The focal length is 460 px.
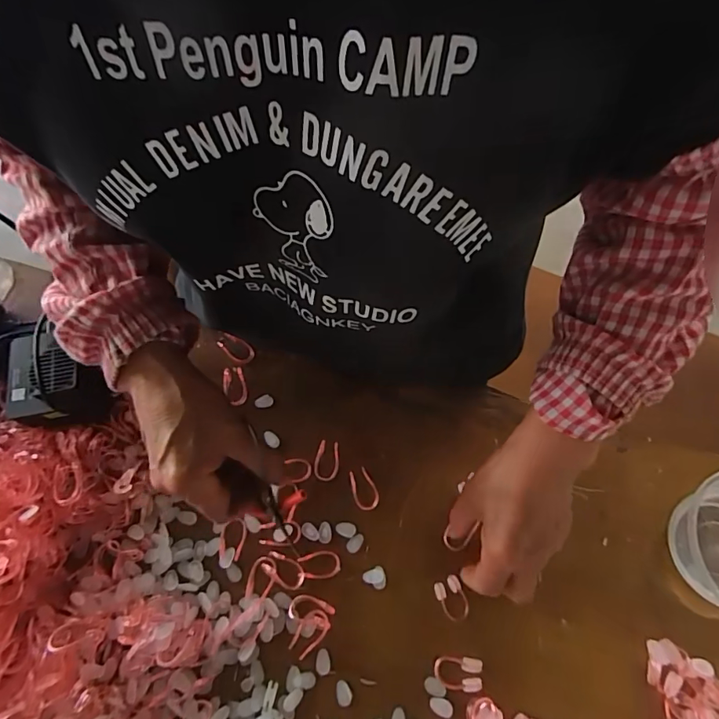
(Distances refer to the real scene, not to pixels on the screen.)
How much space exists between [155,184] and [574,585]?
424mm

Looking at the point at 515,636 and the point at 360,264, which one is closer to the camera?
the point at 360,264

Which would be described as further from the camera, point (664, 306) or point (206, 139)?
point (664, 306)

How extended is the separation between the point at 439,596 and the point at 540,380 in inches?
7.78

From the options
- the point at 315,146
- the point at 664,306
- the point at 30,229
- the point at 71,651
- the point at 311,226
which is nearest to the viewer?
the point at 315,146

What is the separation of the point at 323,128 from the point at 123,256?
0.644 ft

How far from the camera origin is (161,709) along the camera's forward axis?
0.355 meters

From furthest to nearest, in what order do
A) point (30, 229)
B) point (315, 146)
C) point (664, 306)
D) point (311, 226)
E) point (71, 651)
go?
point (71, 651) > point (30, 229) > point (664, 306) > point (311, 226) > point (315, 146)

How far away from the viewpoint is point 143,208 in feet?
0.686

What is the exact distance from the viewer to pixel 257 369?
1.510 ft

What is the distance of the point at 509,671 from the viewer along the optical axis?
14.48 inches

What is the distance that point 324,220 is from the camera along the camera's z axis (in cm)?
20.2

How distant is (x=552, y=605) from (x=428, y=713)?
0.130m

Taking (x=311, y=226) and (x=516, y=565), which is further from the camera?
(x=516, y=565)

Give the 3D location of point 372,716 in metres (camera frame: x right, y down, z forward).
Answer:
(0.010, 0.276, 0.358)

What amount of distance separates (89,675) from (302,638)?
15.8 cm

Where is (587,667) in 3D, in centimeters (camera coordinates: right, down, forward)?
(18.1, 24.5, 36.9)

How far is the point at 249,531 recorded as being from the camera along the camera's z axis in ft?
1.325

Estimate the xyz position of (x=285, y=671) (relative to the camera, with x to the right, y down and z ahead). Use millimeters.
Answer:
(-59, 247, 367)

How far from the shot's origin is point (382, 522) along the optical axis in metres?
0.407

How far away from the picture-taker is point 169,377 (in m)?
0.300

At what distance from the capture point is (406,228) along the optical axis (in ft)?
0.638

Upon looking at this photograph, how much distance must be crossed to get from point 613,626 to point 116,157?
46.6 cm
